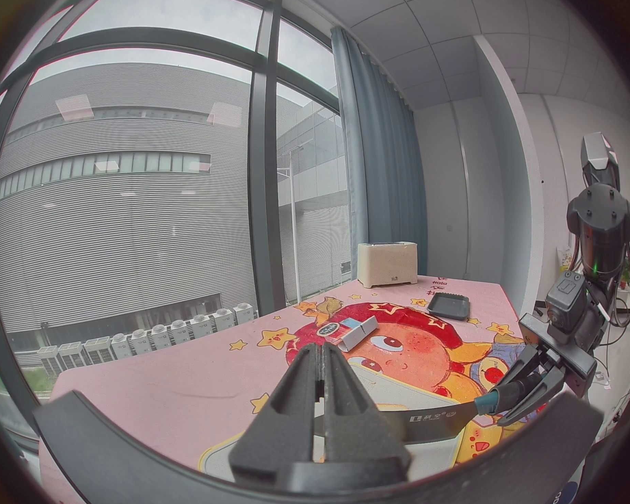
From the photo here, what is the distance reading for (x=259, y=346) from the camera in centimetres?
31.6

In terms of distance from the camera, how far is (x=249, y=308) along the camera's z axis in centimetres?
84.6

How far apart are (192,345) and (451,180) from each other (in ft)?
10.14

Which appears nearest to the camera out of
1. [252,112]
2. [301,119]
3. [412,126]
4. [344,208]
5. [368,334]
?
[368,334]

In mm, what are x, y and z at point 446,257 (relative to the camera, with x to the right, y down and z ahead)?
(1923, 77, 2264)

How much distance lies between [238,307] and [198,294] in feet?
0.69

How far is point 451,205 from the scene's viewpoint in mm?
2131

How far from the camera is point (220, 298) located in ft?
2.50

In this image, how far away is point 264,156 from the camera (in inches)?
28.31

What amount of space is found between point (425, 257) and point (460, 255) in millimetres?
517

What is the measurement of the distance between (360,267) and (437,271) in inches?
93.06

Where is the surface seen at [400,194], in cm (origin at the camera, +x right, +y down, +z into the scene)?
(82.8, -56.5, 159.8)

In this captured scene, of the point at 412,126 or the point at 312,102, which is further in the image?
the point at 412,126

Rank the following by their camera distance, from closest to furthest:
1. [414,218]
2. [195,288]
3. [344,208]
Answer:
[195,288], [344,208], [414,218]

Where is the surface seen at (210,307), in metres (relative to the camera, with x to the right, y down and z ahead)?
(-0.483, 0.255, 0.728)

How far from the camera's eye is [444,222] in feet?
7.33

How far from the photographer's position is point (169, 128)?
0.53 meters

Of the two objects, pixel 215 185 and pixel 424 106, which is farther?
pixel 424 106

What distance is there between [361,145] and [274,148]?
23.41 inches

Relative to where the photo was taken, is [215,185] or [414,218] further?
[414,218]

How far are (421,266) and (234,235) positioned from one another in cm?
235.3

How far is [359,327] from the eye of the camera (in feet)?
1.08

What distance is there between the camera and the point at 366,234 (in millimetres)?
1097
